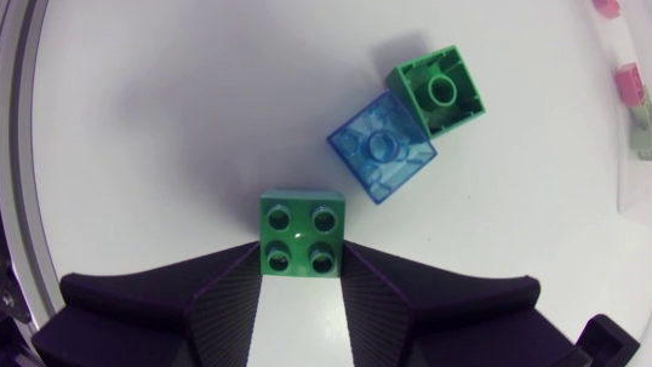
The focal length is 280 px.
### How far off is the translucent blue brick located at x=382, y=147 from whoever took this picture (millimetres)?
about 104mm

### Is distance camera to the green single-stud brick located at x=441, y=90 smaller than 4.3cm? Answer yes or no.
no

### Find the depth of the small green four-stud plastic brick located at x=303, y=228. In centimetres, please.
about 9.5cm

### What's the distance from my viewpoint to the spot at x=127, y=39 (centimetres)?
about 11.1cm

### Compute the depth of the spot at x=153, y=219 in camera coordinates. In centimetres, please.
about 12.1cm

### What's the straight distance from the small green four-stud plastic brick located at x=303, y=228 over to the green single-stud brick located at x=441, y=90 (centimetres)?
about 8.0cm

